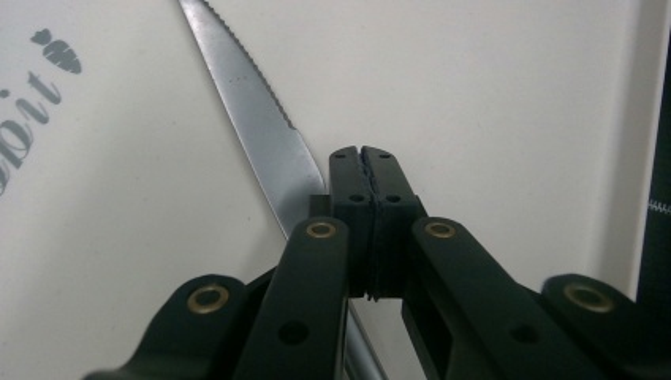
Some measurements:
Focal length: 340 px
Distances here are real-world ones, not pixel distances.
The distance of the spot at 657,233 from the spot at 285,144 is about sixteen centimetres.
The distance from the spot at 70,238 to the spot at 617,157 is twenty-one centimetres.
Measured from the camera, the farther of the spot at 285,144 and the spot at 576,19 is the spot at 576,19.
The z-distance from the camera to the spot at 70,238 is ten centimetres.
